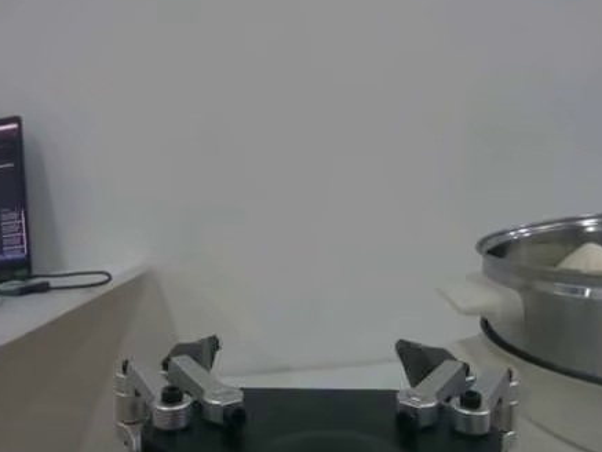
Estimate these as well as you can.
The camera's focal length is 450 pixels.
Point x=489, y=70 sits 0.655 metres from the camera.
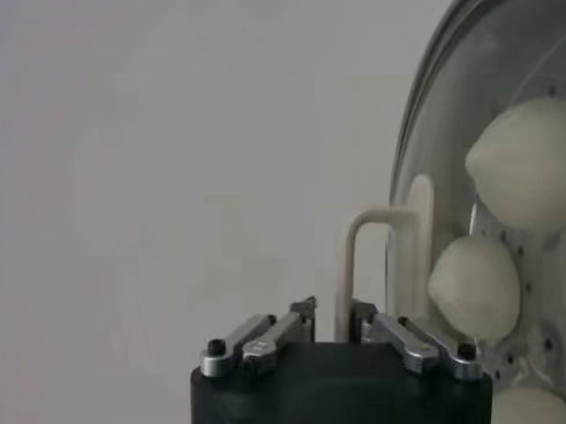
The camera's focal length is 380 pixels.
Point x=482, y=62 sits 0.221 metres from the camera.
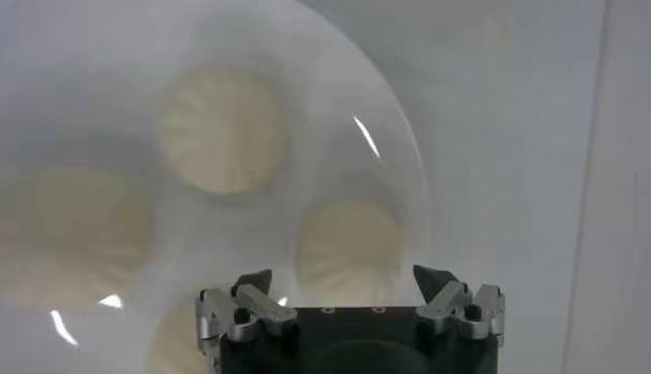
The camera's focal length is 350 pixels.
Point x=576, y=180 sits 0.340 metres from the camera.
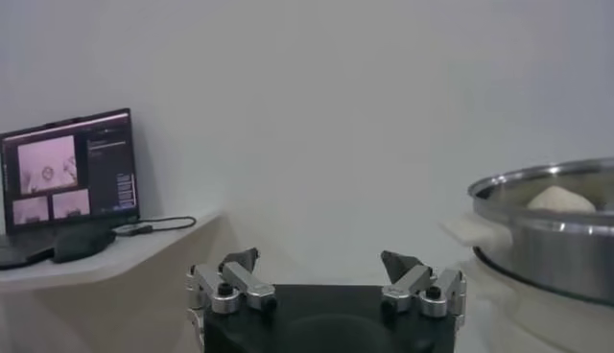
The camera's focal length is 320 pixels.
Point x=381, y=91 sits 0.643 metres from the camera.
